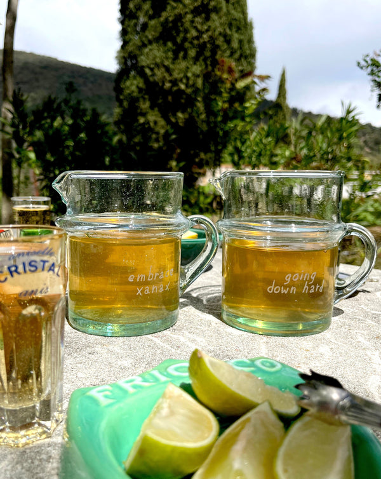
A grasp on the lime wedge at (234,389) requires a jaw opening of about 2.4 cm.
From the viewpoint of this photo, the pitcher handle at (362,269) is 50.9 cm away.
Between the lime wedge at (234,389) and the handblown glass pitcher at (285,250), the one more in the foreground is the lime wedge.
The pitcher handle at (362,269) has a width of 3.1 cm.
The handblown glass pitcher at (285,250) measures 11.2 cm across.
